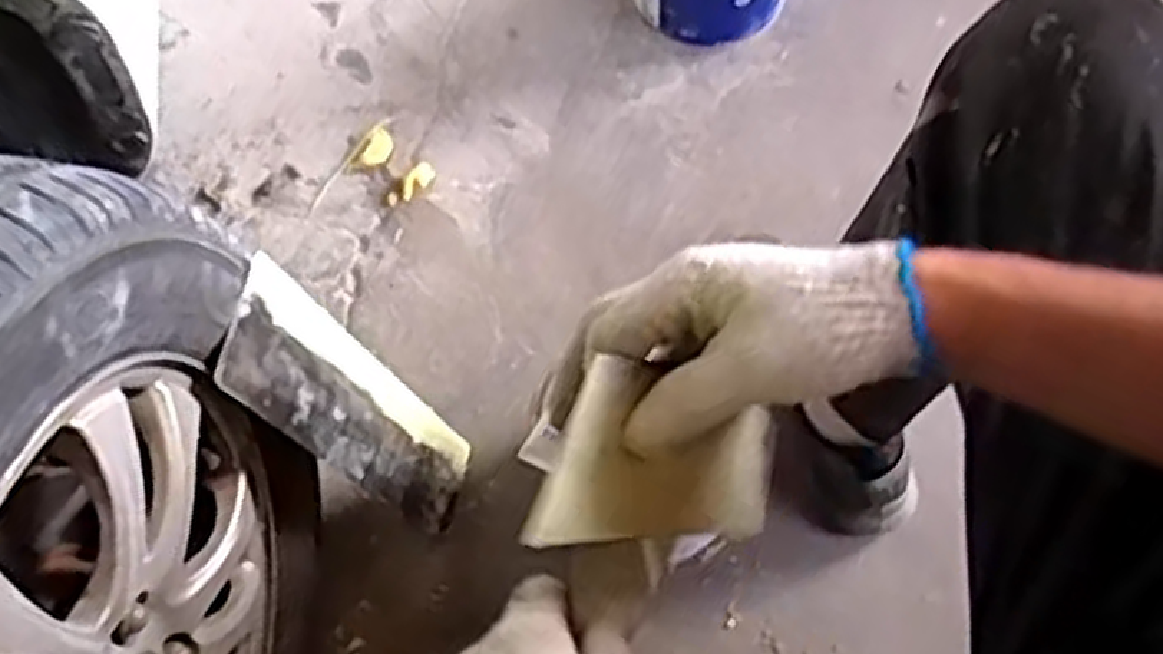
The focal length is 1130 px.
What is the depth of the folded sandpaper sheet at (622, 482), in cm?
47.6
